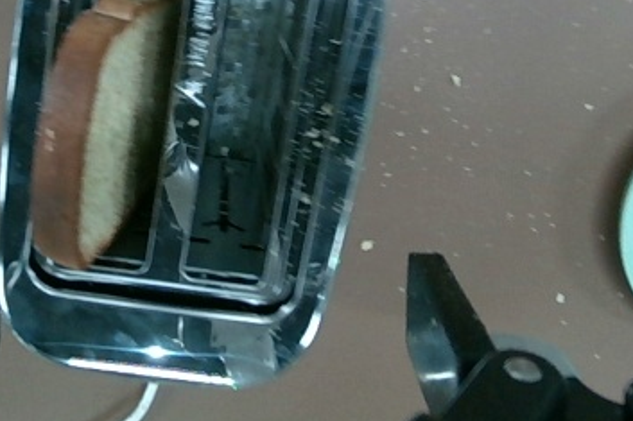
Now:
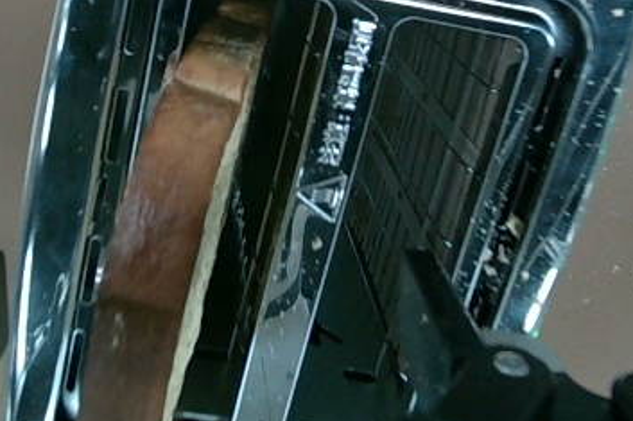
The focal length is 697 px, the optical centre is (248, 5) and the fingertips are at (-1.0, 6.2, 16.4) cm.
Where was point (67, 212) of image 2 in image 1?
[30, 104]
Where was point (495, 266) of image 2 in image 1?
[316, 135]
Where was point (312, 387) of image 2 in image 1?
[218, 253]
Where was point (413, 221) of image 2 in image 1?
[263, 109]
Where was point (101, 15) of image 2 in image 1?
out of view
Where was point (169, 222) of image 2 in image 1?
[77, 77]
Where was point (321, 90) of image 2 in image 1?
[187, 17]
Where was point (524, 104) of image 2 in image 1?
[321, 22]
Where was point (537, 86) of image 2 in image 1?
[328, 10]
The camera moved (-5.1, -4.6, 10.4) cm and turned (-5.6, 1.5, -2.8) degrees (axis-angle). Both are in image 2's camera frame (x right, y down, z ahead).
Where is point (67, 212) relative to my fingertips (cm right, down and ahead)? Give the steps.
Match in image 1: (30, 104)
Lens distortion: small
Corrected for the turn = (30, 104) rotated by (5.6, -1.5, 2.8) degrees = (9, 25)
Shift in y = 25 - 212 = -187 px
Pixels from centre = 25 - 5 = 20 px
Depth = (focal length * move down - pixels from centre * move ahead) / shift = (697 * (-4.6) - 20 * 10.4) / (-187) = (-3206.2 - 208) / (-187) = -3414.2 / (-187) = 18.3 cm
Right of the camera = (x - centre x) * depth / focal length = (67 - 248) * 18.3 / 697 = -4.8 cm
Down from the camera = (y - centre y) * depth / focal length = (212 - 5) * 18.3 / 697 = 5.4 cm
Offset = (right, down, depth) - fingertips = (-4.8, 5.4, 18.3) - (-1.0, 6.2, 16.4) = (-3.8, -0.8, 1.9) cm
If I closed now, would that point be between the fingertips? no
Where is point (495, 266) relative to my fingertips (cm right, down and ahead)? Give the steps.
Match in image 1: (316, 135)
Lens distortion: small
Corrected for the turn = (316, 135) rotated by (5.6, -1.5, 2.8) degrees = (292, 68)
Shift in x = 292 - 495 = -203 px
Pixels from centre = 292 - 248 = 44 px
Depth = (focal length * move right - pixels from centre * move ahead) / shift = (697 * (-5.1) - 44 * 10.4) / (-203) = (-3554.7 - 457.6) / (-203) = -4012.3 / (-203) = 19.8 cm
Right of the camera = (x - centre x) * depth / focal length = (495 - 248) * 19.8 / 697 = 7.0 cm
Down from the camera = (y - centre y) * depth / focal length = (266 - 5) * 19.8 / 697 = 7.4 cm
Offset = (right, down, depth) - fingertips = (7.0, 7.4, 19.8) - (-1.0, 6.2, 16.4) = (8.0, 1.2, 3.4) cm
If I closed now, would that point be between the fingertips? no
